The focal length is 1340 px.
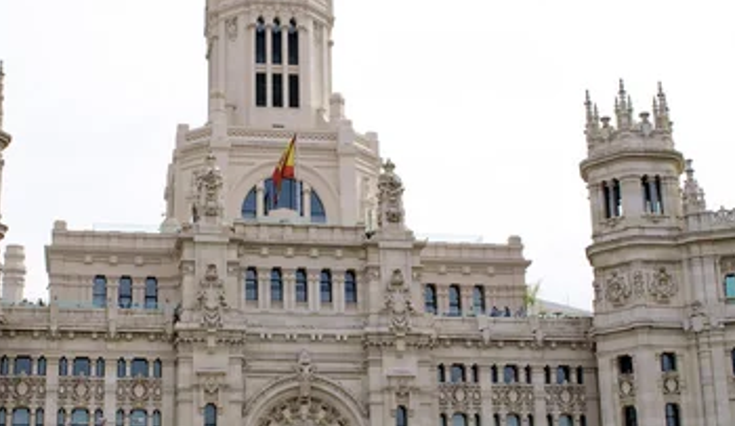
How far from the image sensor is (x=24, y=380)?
7184cm

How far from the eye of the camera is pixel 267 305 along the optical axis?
76.0m

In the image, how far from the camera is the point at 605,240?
77397 mm

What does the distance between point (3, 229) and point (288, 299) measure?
16392mm

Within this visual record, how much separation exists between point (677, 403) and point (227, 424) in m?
24.6

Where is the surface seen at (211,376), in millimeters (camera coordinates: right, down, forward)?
(-8520, 8927, 72647)

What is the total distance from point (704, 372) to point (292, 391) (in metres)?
22.5

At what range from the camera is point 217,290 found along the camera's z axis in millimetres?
73962

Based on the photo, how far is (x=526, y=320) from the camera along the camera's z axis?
78834mm

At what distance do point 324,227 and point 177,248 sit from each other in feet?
28.2

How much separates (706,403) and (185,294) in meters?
29.0

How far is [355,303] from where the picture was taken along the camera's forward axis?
77176 millimetres

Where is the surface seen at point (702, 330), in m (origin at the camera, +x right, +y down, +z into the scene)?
(18.26, 6.43, 74.50)

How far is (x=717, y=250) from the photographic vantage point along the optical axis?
75.8 meters

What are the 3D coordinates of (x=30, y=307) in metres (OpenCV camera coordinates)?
(-18.63, 5.23, 73.20)

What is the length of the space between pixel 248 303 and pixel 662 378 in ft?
76.3

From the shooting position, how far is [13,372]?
71.9m

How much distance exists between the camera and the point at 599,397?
255 feet
